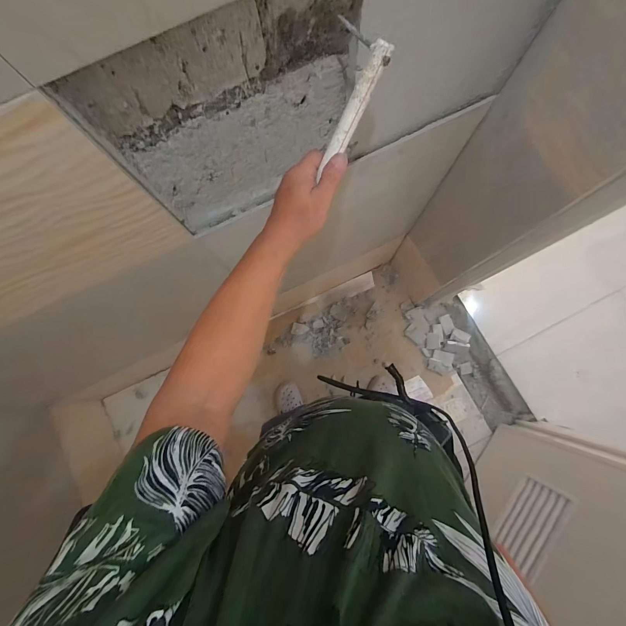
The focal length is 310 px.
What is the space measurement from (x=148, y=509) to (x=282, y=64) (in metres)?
0.47

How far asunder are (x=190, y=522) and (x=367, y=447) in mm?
180

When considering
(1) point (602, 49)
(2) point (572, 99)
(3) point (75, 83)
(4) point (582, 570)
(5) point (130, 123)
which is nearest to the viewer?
(3) point (75, 83)

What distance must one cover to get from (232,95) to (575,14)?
471 millimetres

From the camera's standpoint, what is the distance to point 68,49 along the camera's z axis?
0.793 feet

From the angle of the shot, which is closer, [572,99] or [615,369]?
[572,99]

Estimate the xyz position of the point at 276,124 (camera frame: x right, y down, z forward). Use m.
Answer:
(-0.052, -0.267, 0.438)

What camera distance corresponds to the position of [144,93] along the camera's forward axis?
32.1 cm

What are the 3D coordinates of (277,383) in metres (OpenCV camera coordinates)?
(-0.162, 0.318, 1.397)

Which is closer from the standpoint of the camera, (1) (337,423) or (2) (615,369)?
(1) (337,423)

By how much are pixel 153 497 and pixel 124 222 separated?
15.68 inches

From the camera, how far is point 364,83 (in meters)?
0.32

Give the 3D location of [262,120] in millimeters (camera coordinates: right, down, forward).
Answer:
(-69, -262, 421)

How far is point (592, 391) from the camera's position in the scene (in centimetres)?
141.5

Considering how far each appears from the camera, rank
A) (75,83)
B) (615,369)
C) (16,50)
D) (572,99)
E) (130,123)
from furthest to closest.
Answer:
(615,369) > (572,99) > (130,123) > (75,83) > (16,50)

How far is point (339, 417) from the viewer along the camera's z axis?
381mm

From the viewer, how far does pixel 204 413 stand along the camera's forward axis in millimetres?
314

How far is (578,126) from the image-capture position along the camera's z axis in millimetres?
473

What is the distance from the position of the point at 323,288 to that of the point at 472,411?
86.1cm

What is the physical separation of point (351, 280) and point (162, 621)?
1.36 m

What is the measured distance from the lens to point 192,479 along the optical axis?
239 millimetres

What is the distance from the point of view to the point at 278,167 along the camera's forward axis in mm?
521
